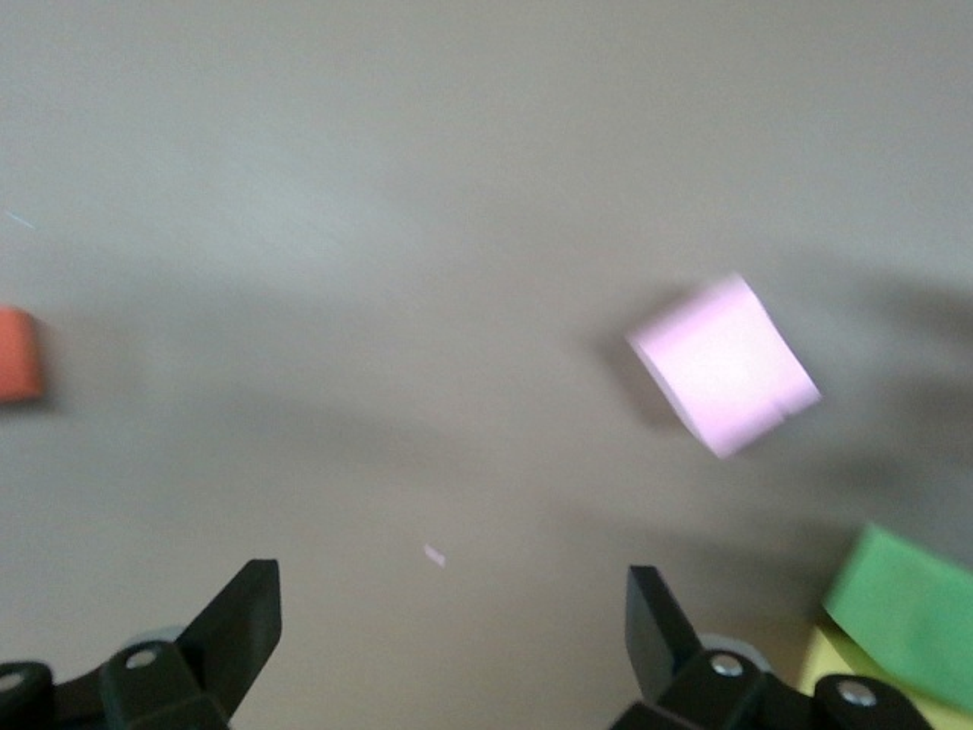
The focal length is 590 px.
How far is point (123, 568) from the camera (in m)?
0.409
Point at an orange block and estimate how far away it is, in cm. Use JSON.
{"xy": [22, 384], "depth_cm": 40.2}
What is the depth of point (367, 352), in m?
0.375
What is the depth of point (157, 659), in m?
0.104
